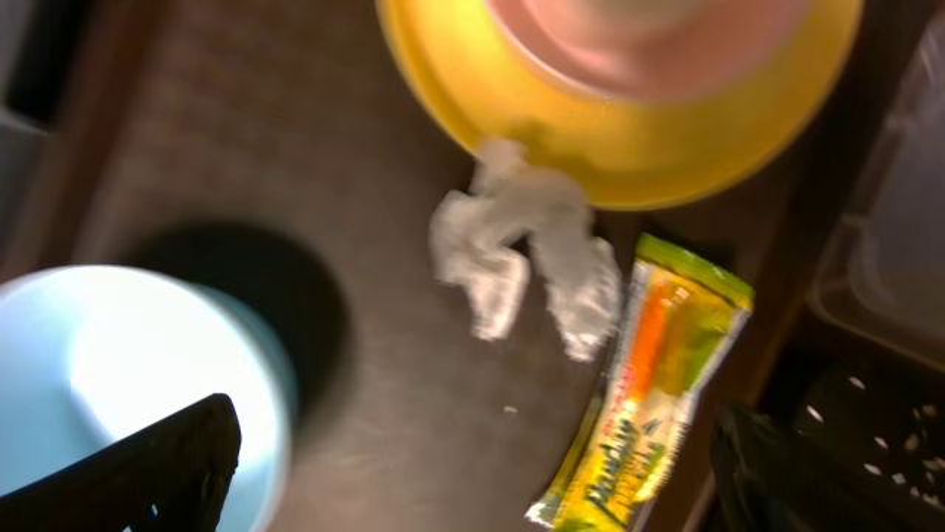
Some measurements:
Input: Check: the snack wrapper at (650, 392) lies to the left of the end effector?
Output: No
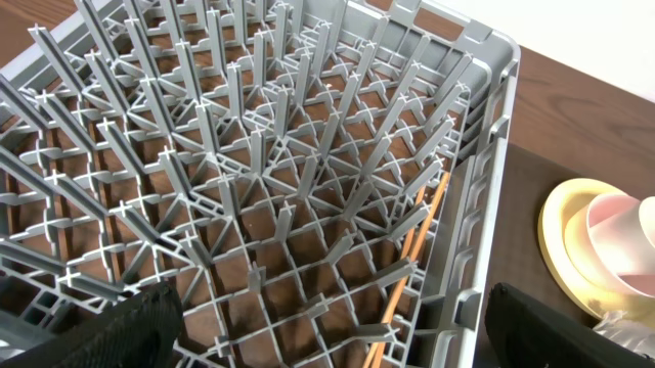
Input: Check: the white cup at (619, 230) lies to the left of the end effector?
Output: No
